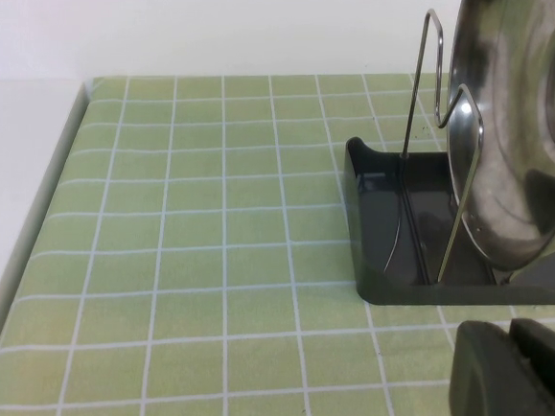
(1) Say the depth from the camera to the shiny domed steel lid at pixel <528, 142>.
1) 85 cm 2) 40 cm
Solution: 2
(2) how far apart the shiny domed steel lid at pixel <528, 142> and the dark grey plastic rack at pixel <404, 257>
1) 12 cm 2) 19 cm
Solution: 1
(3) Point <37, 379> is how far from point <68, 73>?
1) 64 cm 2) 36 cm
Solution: 2
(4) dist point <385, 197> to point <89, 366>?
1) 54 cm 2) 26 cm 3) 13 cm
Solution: 2
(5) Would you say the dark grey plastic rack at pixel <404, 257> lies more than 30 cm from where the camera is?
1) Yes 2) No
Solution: 1
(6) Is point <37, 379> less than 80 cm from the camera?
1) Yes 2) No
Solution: 1
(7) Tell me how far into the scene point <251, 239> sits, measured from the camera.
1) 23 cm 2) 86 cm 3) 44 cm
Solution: 3
